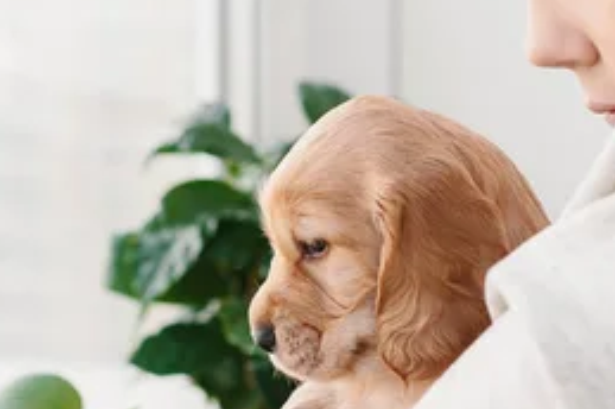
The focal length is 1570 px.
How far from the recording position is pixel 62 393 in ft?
4.08

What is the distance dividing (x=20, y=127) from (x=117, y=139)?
0.46 feet

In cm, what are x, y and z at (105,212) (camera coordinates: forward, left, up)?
(223, 29, -1)

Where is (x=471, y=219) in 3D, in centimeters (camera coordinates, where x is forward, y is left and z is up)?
(76, -8, -1)

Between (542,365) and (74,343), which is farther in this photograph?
(74,343)

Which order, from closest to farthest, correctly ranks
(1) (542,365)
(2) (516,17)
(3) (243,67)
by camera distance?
(1) (542,365) → (2) (516,17) → (3) (243,67)

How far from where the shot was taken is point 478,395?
0.53 meters

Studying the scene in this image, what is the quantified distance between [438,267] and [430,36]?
110 cm

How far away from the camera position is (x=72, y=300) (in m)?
2.25

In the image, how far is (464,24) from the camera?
1778 millimetres

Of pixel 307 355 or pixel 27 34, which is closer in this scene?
pixel 307 355

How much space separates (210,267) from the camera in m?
1.50

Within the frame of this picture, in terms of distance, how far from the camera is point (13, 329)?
2.24m

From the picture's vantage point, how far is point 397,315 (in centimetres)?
75

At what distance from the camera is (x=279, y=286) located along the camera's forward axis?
793mm

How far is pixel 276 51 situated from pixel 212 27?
118 mm

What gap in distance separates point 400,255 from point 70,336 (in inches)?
61.5

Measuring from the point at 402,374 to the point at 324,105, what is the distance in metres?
0.86

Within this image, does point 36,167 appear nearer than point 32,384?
No

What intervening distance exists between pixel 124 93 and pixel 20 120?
157 millimetres

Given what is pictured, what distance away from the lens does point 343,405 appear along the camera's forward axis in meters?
0.79

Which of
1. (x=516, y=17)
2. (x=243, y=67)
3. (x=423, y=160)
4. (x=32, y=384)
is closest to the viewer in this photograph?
(x=423, y=160)

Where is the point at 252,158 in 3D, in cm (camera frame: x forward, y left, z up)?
(155, 5, 5)
